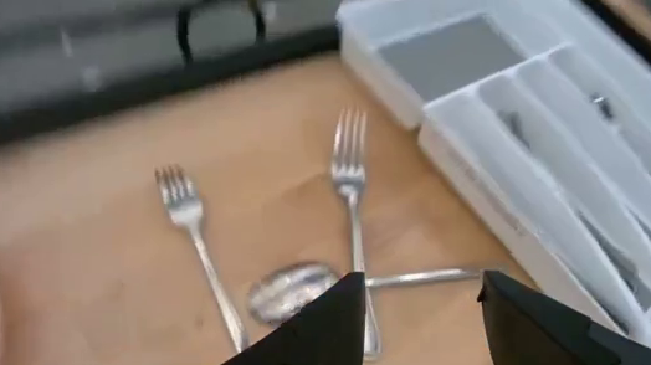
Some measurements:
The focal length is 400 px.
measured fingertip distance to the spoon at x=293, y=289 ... 7 inches.
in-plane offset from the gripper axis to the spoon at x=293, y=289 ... Left by 3 inches, down by 3 inches.
